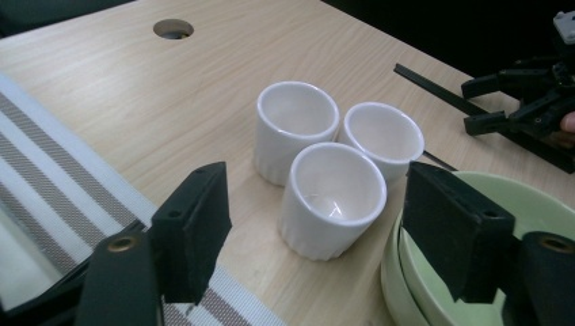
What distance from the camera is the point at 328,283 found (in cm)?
21.5

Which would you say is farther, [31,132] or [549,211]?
[31,132]

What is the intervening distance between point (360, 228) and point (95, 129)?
24.2 centimetres

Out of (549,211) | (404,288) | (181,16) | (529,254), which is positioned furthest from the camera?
(181,16)

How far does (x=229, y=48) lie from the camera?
0.37 metres

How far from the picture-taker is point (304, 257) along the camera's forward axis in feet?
0.73

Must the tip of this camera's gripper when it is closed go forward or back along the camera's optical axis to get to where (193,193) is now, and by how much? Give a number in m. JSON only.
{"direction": "back", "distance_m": 0.036}

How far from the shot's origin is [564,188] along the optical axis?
12.63 inches

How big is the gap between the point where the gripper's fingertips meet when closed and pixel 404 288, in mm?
92

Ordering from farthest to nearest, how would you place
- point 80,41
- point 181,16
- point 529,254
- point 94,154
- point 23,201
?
1. point 181,16
2. point 80,41
3. point 94,154
4. point 23,201
5. point 529,254

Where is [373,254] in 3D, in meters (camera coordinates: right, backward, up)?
(0.068, -0.235, -0.073)

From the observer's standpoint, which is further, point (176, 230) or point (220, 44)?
point (220, 44)

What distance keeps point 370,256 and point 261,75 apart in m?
0.23

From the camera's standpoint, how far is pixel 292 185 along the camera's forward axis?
0.587 feet

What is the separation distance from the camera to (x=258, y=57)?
14.55 inches

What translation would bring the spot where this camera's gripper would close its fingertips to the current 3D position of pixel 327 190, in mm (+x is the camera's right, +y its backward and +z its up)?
(21, -118, -14)

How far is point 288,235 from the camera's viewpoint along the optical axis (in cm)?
21.3

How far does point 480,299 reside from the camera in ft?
0.23

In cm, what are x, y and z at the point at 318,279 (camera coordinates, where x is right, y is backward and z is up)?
(2.2, -21.6, -8.5)

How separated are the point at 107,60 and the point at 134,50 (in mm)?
32

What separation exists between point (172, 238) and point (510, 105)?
485 millimetres

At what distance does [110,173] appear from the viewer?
23.9cm

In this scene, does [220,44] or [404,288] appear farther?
[220,44]

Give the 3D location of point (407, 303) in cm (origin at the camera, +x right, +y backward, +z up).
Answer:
(6.5, -15.8, -7.6)

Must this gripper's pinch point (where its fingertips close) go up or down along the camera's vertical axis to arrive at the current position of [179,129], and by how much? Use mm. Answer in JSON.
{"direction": "up", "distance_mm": 39}

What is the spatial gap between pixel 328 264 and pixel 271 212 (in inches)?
2.37

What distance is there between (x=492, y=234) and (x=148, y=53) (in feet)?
1.22
